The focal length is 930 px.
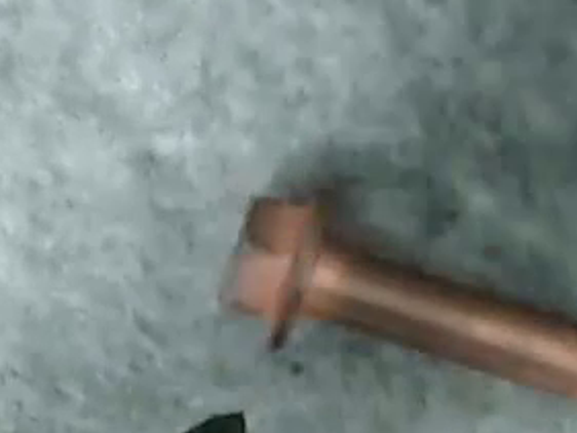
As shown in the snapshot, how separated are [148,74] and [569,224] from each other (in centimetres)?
5.4

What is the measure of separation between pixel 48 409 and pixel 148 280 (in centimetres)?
3.9

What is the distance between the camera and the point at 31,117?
0.404ft

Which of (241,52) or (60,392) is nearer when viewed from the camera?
(241,52)

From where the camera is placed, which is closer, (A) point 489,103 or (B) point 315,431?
(A) point 489,103

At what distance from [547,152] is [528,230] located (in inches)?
0.44

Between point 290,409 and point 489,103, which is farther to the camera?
point 290,409

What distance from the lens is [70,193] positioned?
0.422ft

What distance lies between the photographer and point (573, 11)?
0.323 ft

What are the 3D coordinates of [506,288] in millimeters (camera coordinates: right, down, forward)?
(28, 9, 120)

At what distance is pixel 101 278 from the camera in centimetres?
13.6

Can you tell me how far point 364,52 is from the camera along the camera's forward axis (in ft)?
0.350

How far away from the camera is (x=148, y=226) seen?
0.129 metres

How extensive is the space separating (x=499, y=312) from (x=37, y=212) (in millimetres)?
65

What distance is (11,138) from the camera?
126mm

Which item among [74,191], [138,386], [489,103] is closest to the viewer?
[489,103]

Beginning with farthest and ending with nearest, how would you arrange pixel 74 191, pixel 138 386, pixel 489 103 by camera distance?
pixel 138 386
pixel 74 191
pixel 489 103

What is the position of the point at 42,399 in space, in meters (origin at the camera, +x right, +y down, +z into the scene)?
(-0.042, 0.031, 0.156)

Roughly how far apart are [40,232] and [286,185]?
0.129ft

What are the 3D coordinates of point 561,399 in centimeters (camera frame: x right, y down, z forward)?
(3.8, 2.6, 12.8)

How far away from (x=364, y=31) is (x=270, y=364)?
0.181ft

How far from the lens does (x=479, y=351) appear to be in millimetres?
117

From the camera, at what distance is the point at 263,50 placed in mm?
110
